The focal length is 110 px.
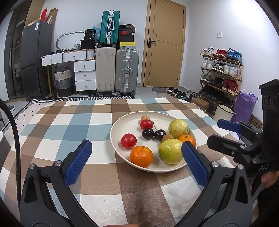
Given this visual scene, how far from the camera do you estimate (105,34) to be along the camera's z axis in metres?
1.463

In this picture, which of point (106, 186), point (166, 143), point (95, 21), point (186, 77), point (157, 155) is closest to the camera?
point (106, 186)

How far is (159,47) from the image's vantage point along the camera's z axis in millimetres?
2152

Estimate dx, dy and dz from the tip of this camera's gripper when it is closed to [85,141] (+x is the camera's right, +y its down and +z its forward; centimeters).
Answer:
(-5.1, -0.3, -3.5)

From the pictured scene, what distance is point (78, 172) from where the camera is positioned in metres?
0.067

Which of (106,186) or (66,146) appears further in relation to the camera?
(66,146)

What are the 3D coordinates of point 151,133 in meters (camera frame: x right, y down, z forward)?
(0.038, 0.061, 0.273)

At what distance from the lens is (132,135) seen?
24.6 centimetres

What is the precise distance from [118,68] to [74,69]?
87.6 cm

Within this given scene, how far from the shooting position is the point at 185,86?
2.601 m

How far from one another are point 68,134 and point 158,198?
27.1 cm

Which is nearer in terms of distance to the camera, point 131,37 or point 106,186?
point 106,186

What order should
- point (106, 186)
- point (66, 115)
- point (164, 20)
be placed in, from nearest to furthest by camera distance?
point (106, 186) < point (66, 115) < point (164, 20)

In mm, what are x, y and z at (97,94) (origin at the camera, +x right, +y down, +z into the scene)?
(-715, -276, 1835)

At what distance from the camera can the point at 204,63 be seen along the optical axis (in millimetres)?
1512

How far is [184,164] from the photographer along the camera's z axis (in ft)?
0.590

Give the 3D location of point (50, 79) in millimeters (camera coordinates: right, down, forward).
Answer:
(-1680, -602, 1531)

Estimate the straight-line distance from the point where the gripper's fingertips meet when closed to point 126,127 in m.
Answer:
0.176

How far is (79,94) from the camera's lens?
1.811 metres

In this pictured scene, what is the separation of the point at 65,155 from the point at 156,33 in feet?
8.619

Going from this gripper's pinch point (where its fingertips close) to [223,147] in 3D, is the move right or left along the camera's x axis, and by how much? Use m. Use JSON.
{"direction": "right", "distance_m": 0.103}

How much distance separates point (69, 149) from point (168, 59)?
2.659 metres

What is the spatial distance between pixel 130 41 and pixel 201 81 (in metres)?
1.483

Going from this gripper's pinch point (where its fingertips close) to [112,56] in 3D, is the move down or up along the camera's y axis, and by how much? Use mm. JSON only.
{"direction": "up", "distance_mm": 881}

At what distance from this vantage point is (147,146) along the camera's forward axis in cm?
25.5

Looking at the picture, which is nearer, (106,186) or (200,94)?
(106,186)

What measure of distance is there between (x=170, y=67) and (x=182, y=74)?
0.459m
